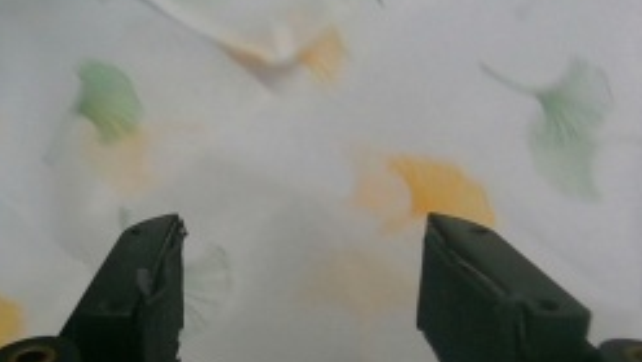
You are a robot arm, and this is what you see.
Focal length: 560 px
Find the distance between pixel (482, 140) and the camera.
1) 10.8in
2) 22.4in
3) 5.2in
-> 1
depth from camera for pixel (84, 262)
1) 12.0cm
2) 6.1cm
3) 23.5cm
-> 3
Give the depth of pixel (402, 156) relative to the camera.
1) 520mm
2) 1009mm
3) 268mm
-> 3
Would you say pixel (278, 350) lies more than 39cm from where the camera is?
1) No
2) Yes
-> 1
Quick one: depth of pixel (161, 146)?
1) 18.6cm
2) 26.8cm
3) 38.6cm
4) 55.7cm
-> 2
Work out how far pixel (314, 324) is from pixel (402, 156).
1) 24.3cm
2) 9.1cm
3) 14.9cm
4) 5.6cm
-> 2
